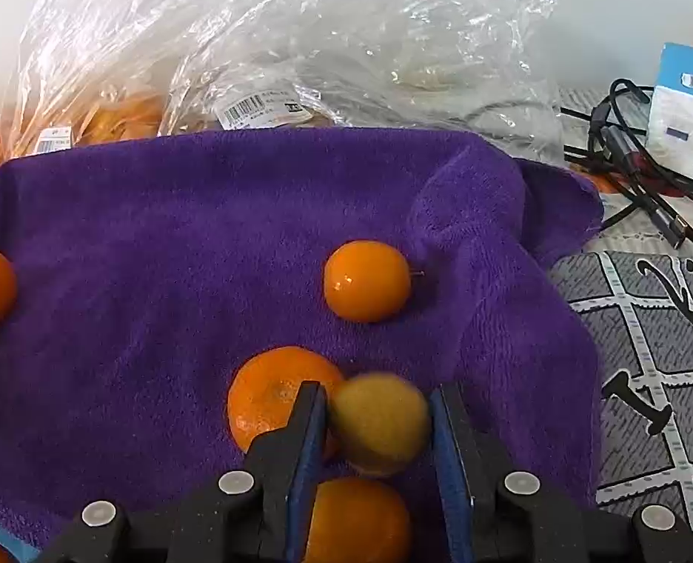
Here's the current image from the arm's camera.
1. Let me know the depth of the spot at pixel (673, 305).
164 mm
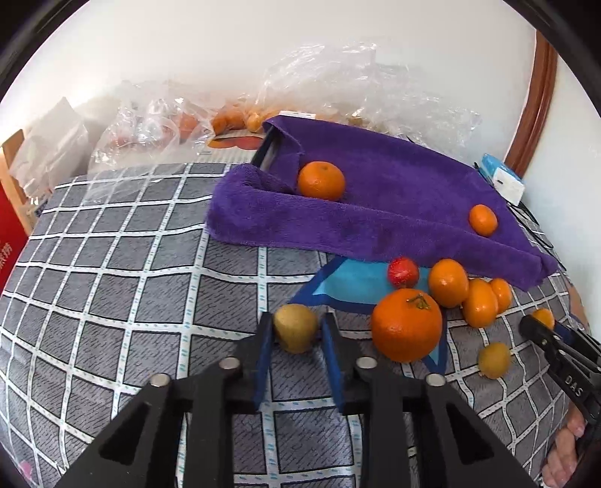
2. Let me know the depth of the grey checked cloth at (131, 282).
126 mm
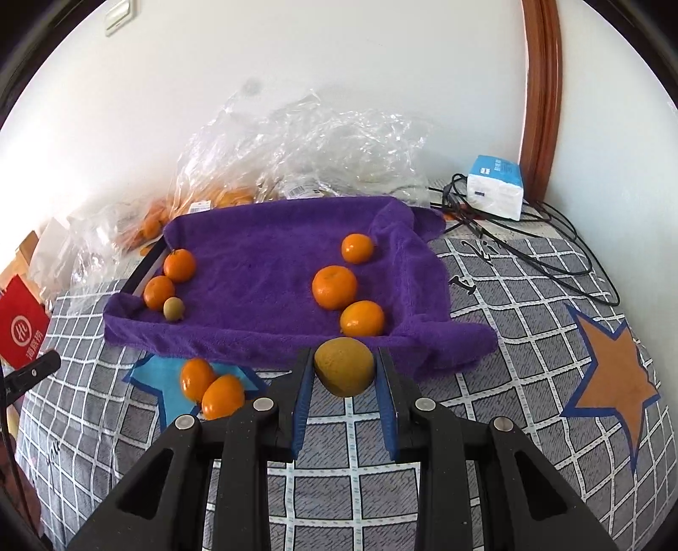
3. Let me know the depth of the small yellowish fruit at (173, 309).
224 mm
